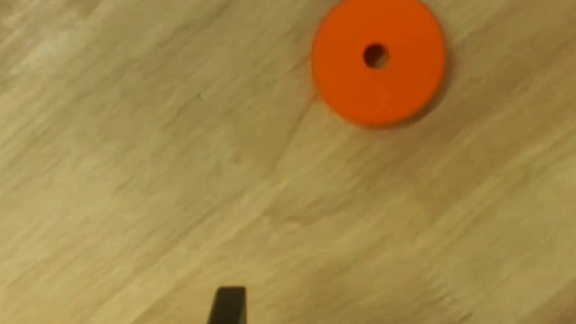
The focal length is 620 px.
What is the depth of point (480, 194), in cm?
18.7
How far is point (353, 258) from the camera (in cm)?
19.3
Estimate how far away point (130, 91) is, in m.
0.189
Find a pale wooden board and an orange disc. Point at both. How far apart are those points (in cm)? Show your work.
Pale wooden board: pixel (52, 152), depth ≈ 19.3 cm
Orange disc: pixel (380, 42), depth ≈ 17.5 cm
Offset in the image plane ≈ 10.3 cm
Depth offset = 19.3 − 17.5 = 1.8 cm
Distance = √(offset in the image plane² + depth offset²) = √(10.3² + 1.8²) = 10.5 cm
